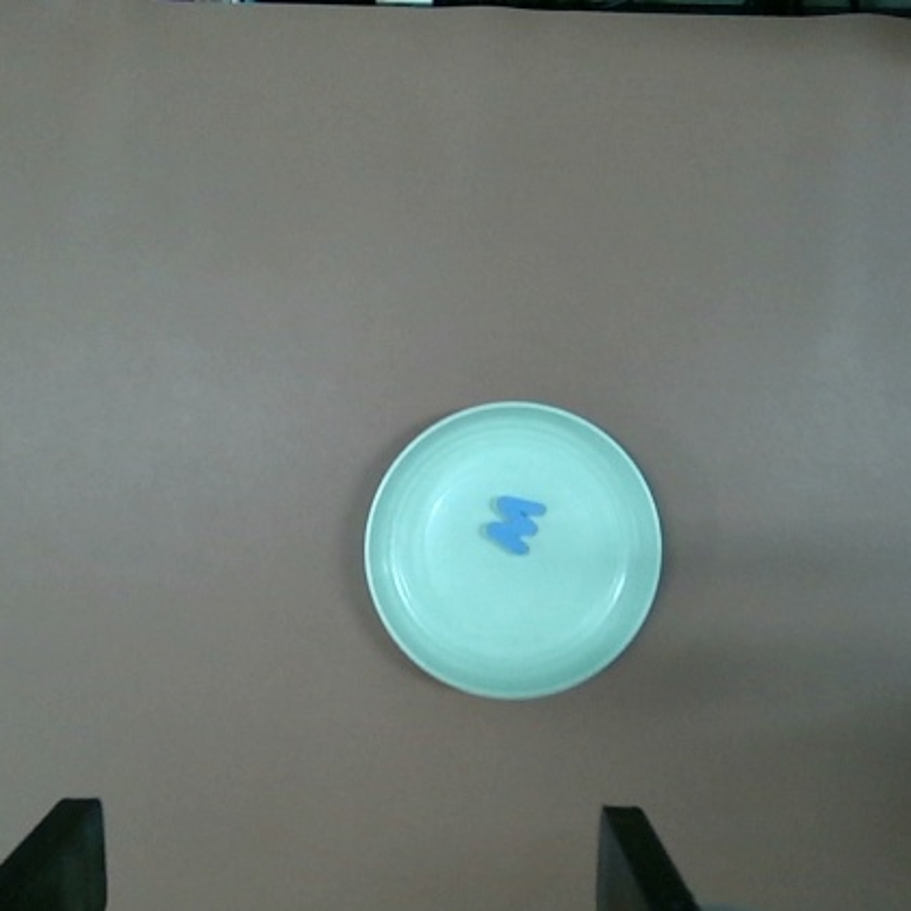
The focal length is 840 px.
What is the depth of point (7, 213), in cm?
58.0
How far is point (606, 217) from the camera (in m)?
0.578
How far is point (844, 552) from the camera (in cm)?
58.9
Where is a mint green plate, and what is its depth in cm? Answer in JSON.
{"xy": [512, 532], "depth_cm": 58.2}
